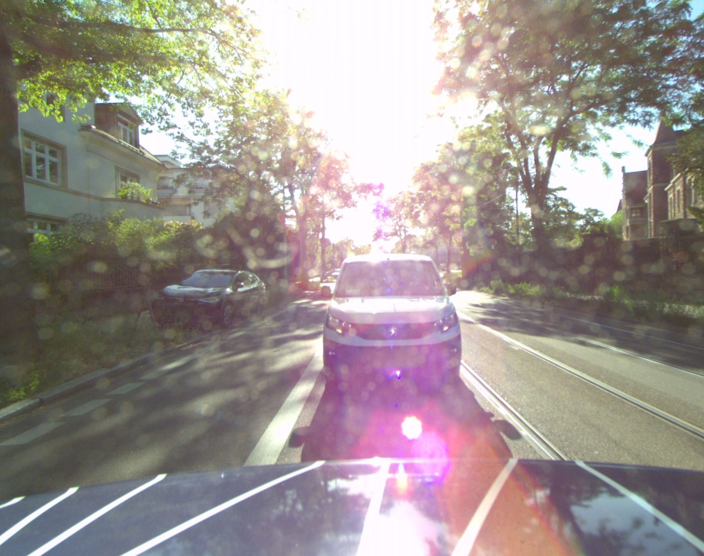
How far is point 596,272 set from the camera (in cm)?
1624

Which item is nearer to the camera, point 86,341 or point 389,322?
point 389,322

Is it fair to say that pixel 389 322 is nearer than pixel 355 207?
Yes

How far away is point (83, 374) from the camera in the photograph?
6.18m

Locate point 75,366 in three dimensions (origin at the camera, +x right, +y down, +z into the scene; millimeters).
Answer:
(-4211, 1358, 6253)

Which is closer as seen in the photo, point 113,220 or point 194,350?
point 194,350

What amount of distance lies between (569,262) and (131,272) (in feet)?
64.4

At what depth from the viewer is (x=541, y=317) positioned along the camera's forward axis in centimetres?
1153

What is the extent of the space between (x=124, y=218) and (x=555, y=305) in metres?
20.5

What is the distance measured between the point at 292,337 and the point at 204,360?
2496mm

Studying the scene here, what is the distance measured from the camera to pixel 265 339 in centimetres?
961

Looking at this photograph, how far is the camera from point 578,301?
485 inches

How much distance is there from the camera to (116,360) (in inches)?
282

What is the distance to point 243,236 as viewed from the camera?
2898 cm

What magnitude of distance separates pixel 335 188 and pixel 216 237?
15.5 meters

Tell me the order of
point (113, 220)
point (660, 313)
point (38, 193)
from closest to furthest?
1. point (660, 313)
2. point (38, 193)
3. point (113, 220)

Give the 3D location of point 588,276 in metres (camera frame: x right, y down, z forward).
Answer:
(11.23, -0.07, 16.74)

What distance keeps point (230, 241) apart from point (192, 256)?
518cm

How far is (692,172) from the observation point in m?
13.9

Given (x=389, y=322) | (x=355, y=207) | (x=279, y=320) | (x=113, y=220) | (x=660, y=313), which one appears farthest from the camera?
(x=355, y=207)

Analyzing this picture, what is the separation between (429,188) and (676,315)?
22.9 metres

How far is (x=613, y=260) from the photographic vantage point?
15.0 m

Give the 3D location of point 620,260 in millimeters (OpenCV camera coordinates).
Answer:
(11183, -746, 14554)
